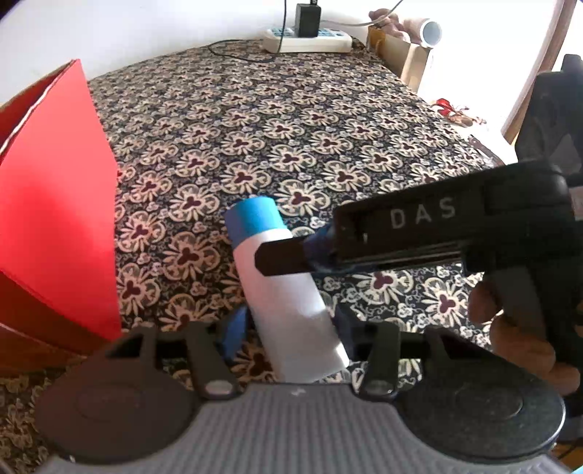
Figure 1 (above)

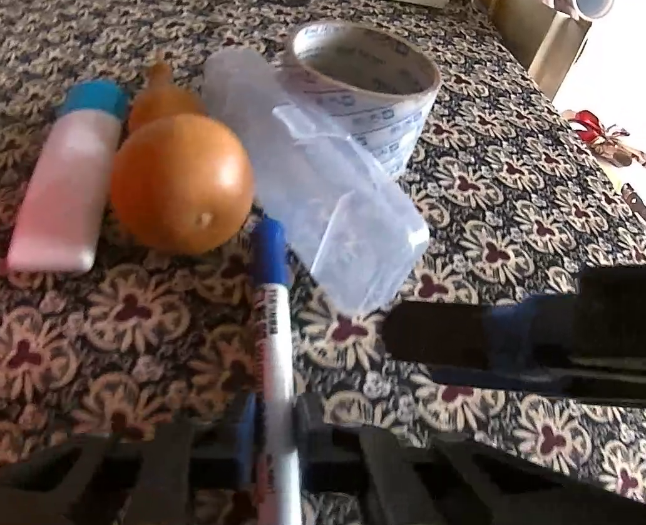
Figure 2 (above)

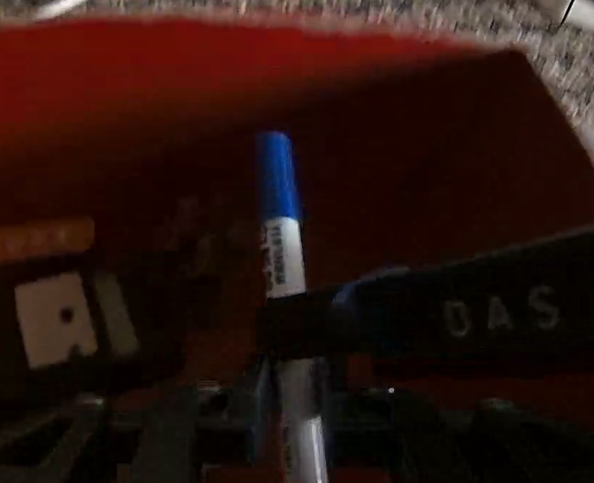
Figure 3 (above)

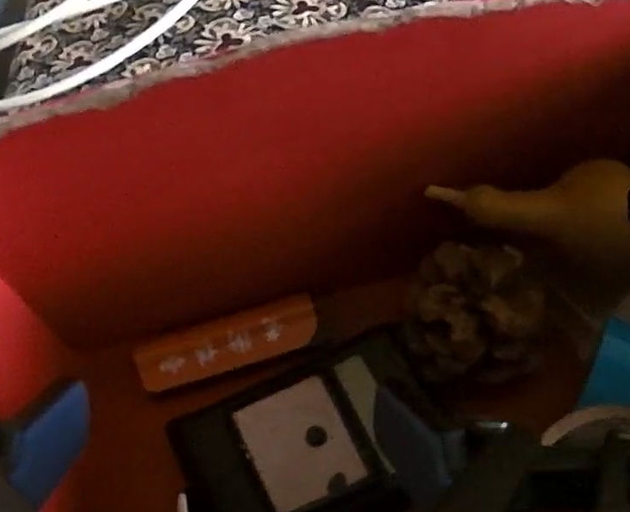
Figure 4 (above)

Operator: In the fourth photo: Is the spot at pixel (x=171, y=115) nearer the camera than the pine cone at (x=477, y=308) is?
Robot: Yes
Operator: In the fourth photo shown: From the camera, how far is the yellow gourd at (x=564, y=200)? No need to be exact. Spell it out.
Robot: Eight inches
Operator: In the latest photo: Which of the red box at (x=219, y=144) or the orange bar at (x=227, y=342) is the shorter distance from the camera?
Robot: The red box
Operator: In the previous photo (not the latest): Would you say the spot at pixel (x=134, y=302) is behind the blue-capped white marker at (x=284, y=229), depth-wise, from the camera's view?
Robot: Yes
